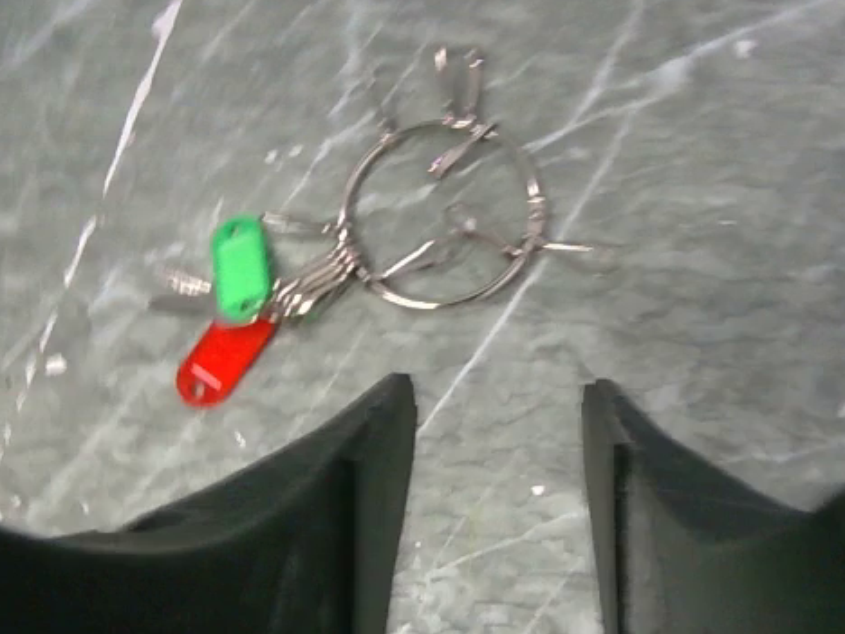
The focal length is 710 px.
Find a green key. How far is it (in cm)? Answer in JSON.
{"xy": [242, 271], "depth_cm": 28.1}
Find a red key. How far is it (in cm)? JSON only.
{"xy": [226, 353], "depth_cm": 27.8}
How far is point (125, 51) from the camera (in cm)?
32.3
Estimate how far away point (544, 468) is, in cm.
26.3
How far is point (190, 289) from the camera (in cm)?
29.0
